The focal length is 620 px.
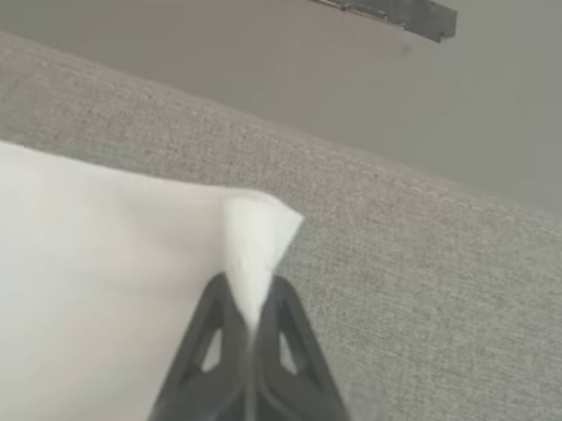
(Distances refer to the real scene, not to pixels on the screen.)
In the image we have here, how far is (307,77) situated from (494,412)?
44.8 cm

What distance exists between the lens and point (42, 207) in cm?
17.1

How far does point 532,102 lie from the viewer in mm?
637

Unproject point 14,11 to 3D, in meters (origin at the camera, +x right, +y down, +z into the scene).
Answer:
(-0.237, -0.178, 0.540)

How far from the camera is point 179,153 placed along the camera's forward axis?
0.192m

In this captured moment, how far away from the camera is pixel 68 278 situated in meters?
0.163

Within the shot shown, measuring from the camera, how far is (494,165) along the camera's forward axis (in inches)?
23.56

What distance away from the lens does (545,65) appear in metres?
0.657

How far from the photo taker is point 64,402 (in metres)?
0.147

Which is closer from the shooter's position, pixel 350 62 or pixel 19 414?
pixel 19 414

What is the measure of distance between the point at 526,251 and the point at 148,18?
456mm

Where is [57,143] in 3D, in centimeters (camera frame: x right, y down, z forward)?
(-6.9, -2.0, 18.7)

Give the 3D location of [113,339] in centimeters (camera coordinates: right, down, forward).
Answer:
(-4.3, 3.4, 15.6)

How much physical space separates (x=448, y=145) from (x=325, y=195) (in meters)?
0.427

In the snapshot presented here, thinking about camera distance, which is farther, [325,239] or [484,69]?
[484,69]

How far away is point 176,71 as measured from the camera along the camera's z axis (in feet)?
1.825

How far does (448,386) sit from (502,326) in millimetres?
28

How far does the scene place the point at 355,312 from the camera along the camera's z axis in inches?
6.95

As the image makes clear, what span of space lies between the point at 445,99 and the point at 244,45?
20.0 centimetres

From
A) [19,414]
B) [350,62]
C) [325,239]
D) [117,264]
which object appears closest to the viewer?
[19,414]

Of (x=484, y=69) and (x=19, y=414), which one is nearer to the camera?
(x=19, y=414)

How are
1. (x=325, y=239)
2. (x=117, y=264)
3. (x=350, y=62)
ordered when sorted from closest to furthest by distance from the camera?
1. (x=117, y=264)
2. (x=325, y=239)
3. (x=350, y=62)

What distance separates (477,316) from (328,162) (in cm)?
6.5
